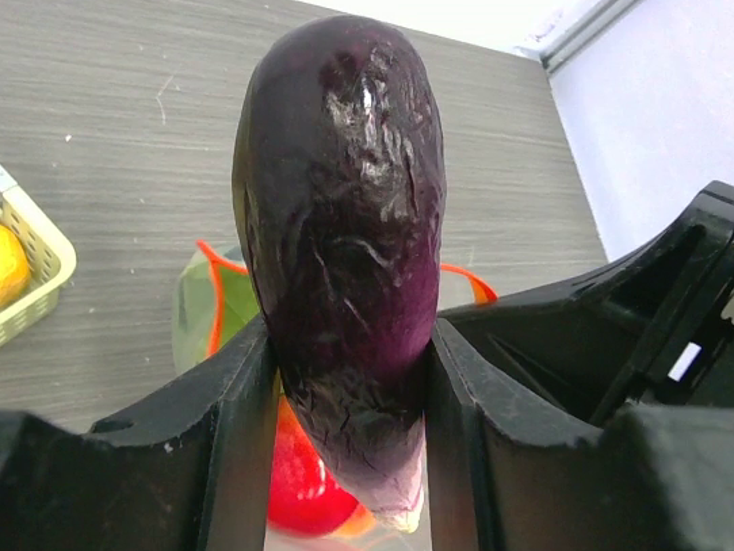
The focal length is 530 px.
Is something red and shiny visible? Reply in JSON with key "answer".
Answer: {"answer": "yes"}
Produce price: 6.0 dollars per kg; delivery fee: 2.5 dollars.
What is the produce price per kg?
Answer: 6.0 dollars per kg
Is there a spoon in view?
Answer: No, no spoon is visible.
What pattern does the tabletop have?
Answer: The tabletop has a grey, streaky wood-grain pattern.
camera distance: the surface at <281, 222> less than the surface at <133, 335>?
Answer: yes
